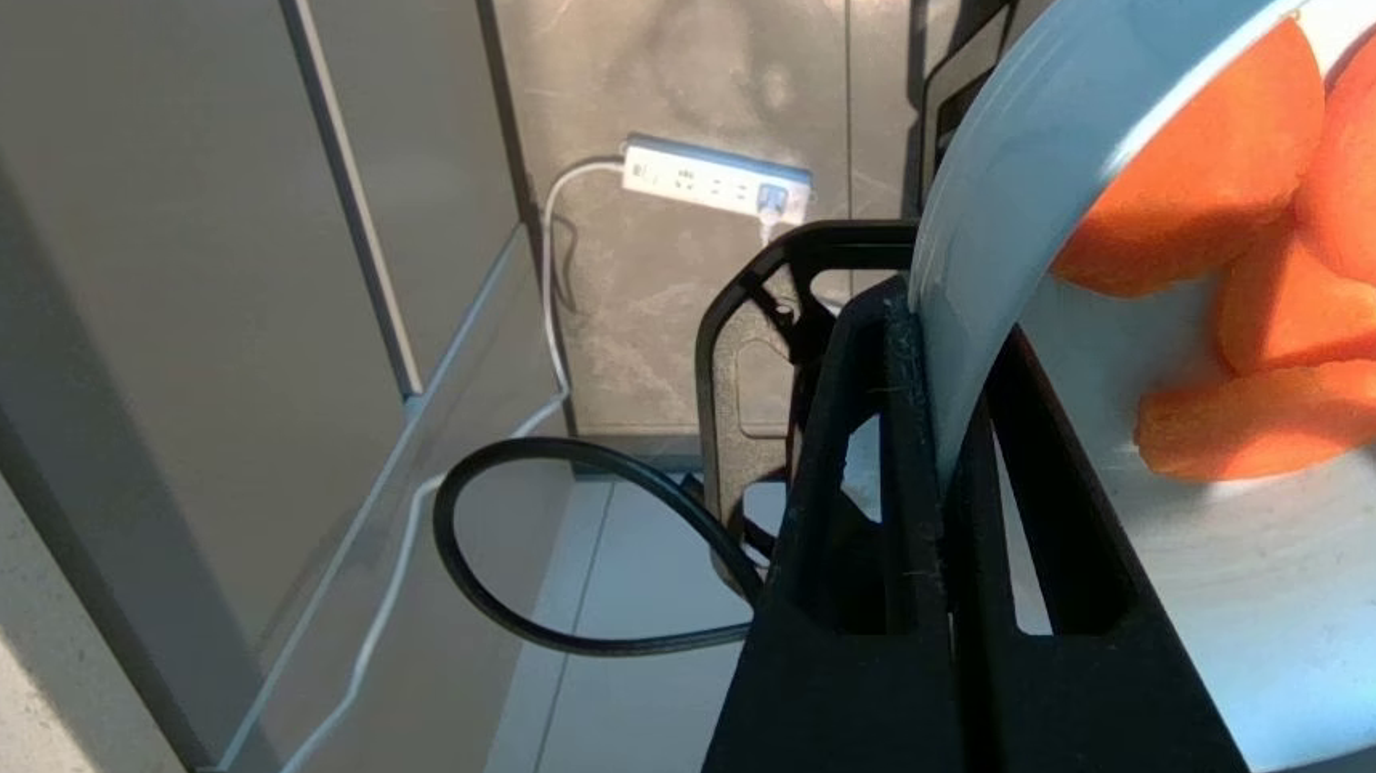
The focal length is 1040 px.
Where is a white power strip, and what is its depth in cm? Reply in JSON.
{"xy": [679, 172], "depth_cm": 115.5}
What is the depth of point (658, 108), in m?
1.14
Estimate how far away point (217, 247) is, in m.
0.57
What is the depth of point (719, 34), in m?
1.09
